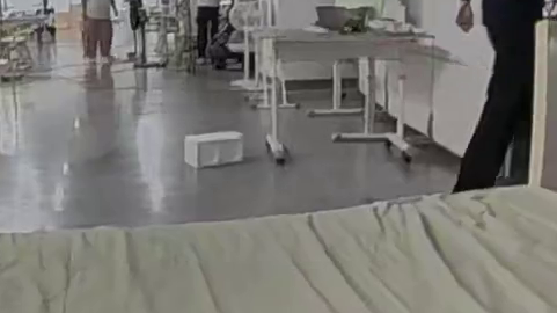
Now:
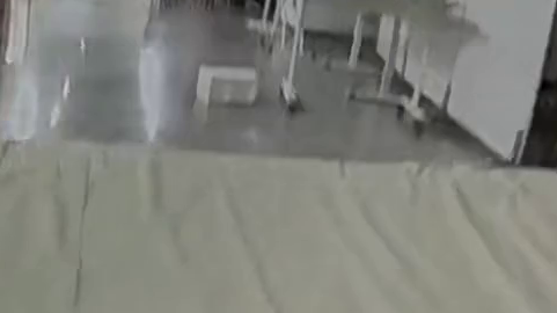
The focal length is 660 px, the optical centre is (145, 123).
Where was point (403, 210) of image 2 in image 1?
[369, 249]
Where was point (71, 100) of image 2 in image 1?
[71, 181]
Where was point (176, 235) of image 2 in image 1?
[151, 305]
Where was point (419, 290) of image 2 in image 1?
out of view
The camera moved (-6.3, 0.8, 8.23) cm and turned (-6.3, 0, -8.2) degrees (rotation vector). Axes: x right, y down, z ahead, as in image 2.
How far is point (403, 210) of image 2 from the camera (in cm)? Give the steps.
Same point in image 1: (369, 249)
Lens distortion: too large to triangulate
Estimated depth ≈ 103.6 cm
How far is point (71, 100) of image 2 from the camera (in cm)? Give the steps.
Same point in image 1: (71, 181)
Lens distortion: small
Without the rotation = (71, 181) rotated by (6.3, 0, 8.2) degrees = (69, 97)
Disparity in y = 97 − 100 = -3 px, too small to triangulate
Estimated depth ≈ 344.3 cm
